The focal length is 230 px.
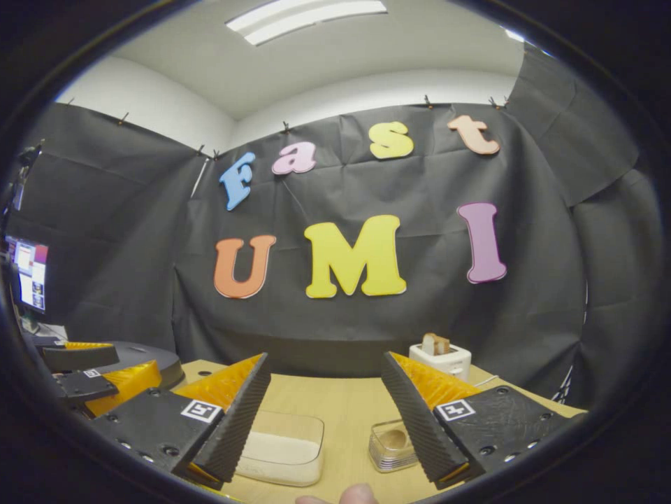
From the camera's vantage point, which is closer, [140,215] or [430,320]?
[430,320]

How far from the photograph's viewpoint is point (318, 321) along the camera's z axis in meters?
0.753

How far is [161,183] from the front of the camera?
1010 mm

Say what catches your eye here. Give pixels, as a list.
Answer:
- cooker [154, 356]
- holder [392, 444]
- rice box [283, 448]

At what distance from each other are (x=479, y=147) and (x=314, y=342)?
3.557 feet

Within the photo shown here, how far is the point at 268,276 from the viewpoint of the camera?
87.2 cm

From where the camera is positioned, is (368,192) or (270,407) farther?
(368,192)

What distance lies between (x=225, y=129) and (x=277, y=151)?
53.64 inches

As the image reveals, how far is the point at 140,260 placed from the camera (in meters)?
0.861

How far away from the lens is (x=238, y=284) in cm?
90.6

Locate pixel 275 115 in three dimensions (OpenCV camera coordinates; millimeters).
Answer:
(-519, -1454, 1726)

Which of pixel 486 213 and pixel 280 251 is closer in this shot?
pixel 486 213

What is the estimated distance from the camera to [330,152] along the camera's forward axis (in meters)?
0.970

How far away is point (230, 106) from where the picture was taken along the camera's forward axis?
5.955 feet

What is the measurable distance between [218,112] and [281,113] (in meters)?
0.754

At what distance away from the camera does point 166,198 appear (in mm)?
1042

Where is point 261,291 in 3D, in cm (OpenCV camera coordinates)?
(-29.3, 17.2, 86.2)

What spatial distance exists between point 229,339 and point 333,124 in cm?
126.8
